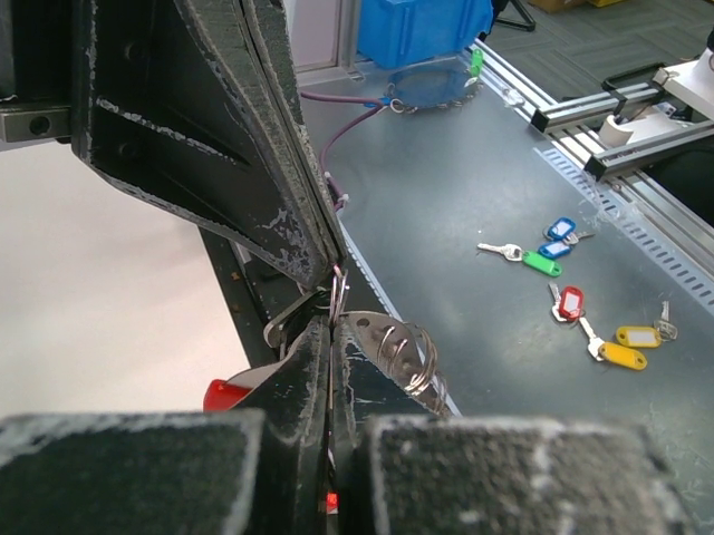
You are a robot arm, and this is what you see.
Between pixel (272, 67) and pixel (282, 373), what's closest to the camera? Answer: Pixel (282, 373).
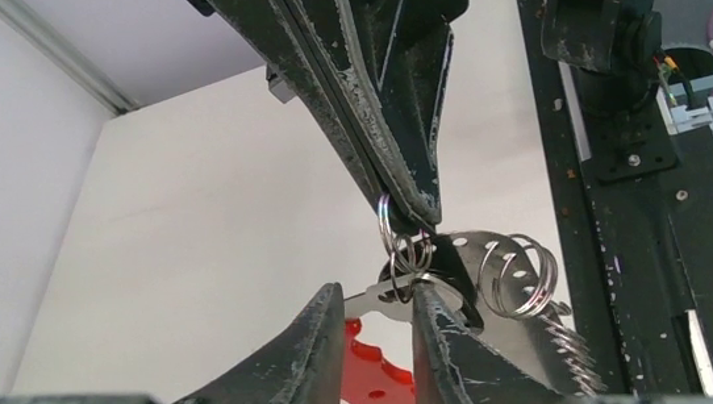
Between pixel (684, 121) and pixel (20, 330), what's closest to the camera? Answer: Pixel (684, 121).
